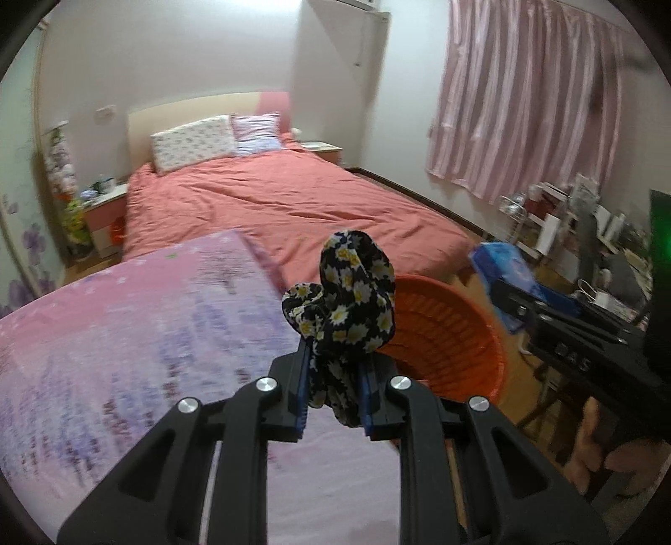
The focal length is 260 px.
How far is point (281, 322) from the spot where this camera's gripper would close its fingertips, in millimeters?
210

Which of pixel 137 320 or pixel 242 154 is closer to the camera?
pixel 137 320

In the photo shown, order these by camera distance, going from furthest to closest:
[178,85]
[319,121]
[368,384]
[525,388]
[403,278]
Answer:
[319,121]
[178,85]
[525,388]
[403,278]
[368,384]

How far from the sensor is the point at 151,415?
19.7cm

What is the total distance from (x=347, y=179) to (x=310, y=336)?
5.129 ft

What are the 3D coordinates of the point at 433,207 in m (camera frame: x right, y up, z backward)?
(1.053, 0.695, -2.504)

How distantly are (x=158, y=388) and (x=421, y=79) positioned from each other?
2.958 m

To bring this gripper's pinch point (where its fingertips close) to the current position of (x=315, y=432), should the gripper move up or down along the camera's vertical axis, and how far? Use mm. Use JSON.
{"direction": "down", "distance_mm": 123}

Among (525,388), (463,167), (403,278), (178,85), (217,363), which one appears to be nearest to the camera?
(217,363)

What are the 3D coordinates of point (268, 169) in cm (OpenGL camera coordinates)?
(-43.7, 69.6, -159.2)

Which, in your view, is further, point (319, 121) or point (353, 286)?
point (319, 121)

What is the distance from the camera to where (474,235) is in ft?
7.051

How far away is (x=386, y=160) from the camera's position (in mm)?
2759

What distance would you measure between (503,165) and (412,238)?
1507mm

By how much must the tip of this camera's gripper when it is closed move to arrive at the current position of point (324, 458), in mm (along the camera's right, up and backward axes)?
(-8, -141, -70)

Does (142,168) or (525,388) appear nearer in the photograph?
(525,388)

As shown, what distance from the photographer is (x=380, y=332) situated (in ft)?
0.300

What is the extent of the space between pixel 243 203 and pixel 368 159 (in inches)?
88.21

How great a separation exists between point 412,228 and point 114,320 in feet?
3.554

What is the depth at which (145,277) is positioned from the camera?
1.180ft

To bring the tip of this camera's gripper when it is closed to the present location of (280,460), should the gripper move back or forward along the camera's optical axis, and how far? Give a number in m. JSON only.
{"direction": "forward", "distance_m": 0.063}

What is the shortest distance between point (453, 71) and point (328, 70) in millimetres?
1260

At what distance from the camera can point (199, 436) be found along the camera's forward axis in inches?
2.10

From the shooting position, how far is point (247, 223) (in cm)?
102.3

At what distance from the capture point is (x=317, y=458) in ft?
0.656

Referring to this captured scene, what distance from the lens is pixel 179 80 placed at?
4.409ft

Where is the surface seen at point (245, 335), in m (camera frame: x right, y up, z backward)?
(-0.111, -0.077, -0.305)
